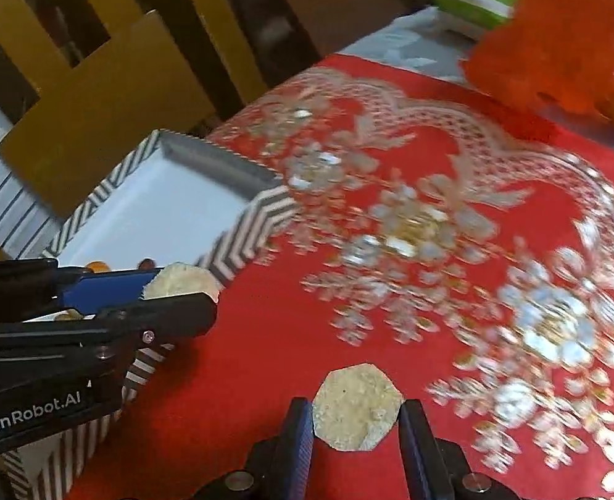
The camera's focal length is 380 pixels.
(1) What's the as-the-crow-flies distance from the spot at pixel (329, 180) to the spot at pixel (360, 499), in inches? Number only.
Solution: 9.0
(2) Tell me the distance from the viewpoint to the spot at pixel (329, 16). In inches, please. Number only.
Solution: 28.9
(3) How far is the spot at pixel (360, 499) from me, looking through this camera, in inches? Number only.
Solution: 6.2
(4) Of the spot at pixel (306, 437) and the spot at pixel (361, 154), is the latter farther from the camera? Answer yes or no.
Solution: Yes
(5) What's the camera depth reading for the spot at pixel (200, 484), in inches? Number only.
Solution: 7.4
